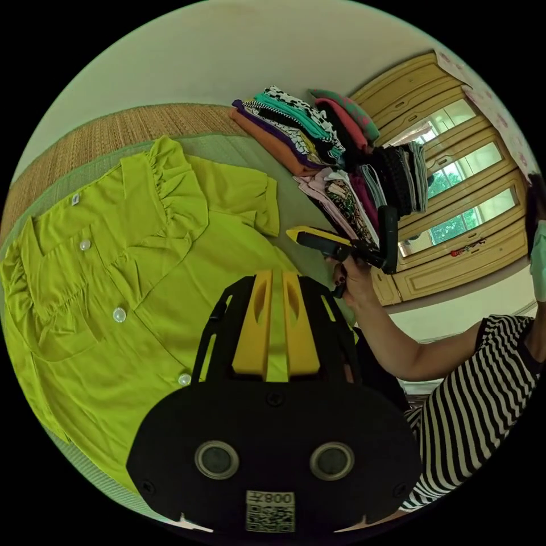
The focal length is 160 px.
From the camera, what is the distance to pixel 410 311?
1.652 metres

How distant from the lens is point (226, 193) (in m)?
0.428

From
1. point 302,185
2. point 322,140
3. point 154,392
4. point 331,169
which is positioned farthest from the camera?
point 331,169

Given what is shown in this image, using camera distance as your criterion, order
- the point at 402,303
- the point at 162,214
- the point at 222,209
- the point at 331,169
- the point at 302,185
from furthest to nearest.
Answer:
the point at 402,303
the point at 331,169
the point at 302,185
the point at 222,209
the point at 162,214

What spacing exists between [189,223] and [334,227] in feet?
2.134

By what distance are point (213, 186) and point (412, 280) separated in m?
2.250

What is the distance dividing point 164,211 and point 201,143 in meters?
0.367

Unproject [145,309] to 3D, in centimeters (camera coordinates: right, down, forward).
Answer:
(-25.6, 6.3, 25.3)

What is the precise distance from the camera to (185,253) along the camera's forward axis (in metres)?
0.326

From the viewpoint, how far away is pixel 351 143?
0.812 metres

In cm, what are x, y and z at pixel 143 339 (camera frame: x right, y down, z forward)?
(-25.4, 12.2, 23.4)

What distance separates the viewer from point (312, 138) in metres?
0.513

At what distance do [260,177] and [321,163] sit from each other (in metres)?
0.437

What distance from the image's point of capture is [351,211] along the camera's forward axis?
679 mm

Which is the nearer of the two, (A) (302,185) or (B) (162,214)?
(B) (162,214)

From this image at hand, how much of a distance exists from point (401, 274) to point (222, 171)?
214.0 centimetres

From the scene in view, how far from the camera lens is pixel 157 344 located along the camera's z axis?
0.247m

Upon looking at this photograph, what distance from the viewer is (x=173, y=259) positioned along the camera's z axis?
30.9cm

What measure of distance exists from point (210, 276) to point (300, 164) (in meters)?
0.620

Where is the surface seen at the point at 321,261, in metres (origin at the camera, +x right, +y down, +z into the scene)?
(0.180, -0.060, 0.588)

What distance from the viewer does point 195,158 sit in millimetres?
402

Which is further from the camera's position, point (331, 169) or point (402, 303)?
point (402, 303)

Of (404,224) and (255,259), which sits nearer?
(255,259)
